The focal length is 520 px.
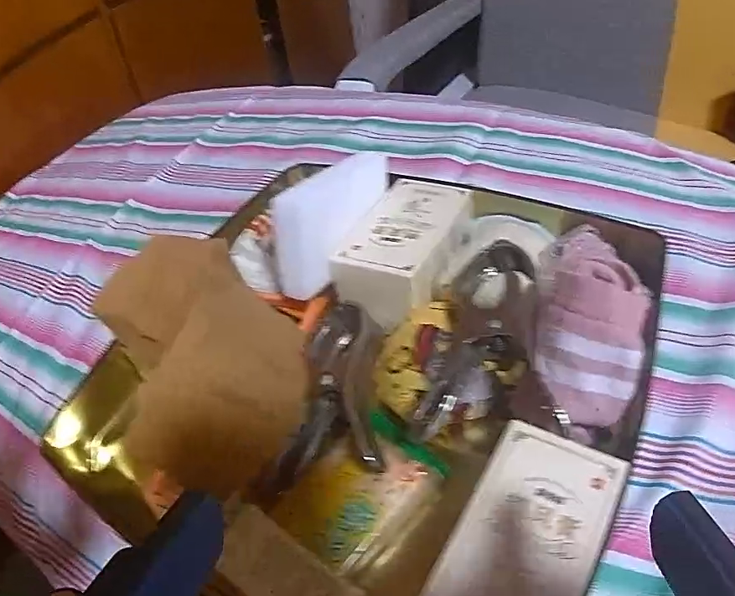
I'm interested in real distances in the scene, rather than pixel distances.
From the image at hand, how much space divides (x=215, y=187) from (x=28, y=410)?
26.3 cm

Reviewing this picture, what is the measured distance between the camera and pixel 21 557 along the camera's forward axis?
0.795 ft

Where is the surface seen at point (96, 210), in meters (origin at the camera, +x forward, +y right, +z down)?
(0.493, -0.291, -0.097)

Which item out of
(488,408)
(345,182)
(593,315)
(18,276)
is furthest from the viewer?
(18,276)

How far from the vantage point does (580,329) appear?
204 mm

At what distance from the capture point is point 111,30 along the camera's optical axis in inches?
28.24

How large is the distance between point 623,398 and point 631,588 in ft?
0.290

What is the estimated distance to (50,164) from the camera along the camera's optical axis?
632 mm

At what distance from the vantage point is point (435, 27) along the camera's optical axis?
0.781 metres

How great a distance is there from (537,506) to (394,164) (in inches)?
13.46

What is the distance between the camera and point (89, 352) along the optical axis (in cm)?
34.8

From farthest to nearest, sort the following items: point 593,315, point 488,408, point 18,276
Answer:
point 18,276 → point 488,408 → point 593,315

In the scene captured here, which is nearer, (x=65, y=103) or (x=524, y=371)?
(x=524, y=371)

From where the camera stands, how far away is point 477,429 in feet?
0.838

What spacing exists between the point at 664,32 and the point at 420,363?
86.7 centimetres

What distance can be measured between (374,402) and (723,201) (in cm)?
33.2

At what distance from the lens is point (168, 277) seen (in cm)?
26.3

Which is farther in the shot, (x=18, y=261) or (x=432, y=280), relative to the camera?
(x=18, y=261)

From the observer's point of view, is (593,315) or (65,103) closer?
(593,315)

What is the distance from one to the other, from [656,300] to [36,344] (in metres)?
0.448

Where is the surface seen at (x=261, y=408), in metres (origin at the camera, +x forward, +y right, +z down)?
(0.201, -0.043, 0.043)

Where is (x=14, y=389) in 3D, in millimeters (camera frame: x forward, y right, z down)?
(337, -285, 65)

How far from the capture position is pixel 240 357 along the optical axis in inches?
8.10
